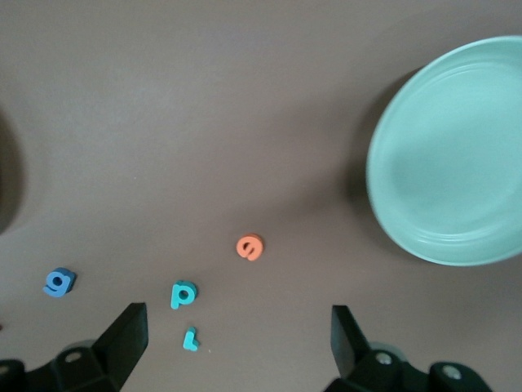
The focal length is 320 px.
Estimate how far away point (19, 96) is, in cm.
28.8
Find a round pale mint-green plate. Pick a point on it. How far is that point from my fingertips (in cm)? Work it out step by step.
Where the fingertips would meet: pixel (242, 312), depth: about 16.4 cm
Round pale mint-green plate: pixel (444, 167), depth: about 29.4 cm
Ahead = object depth - fingertip depth = 29.4 - 16.4 = 13.0 cm
Right of the fingertips: about 18.2 cm
Down from the fingertips: about -8.8 cm
Total distance = sqrt(ahead^2 + right^2 + down^2) = sqrt(13.0^2 + 18.2^2 + (-8.8)^2) = 24.0 cm
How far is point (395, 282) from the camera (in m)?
0.337
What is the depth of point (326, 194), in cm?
30.9
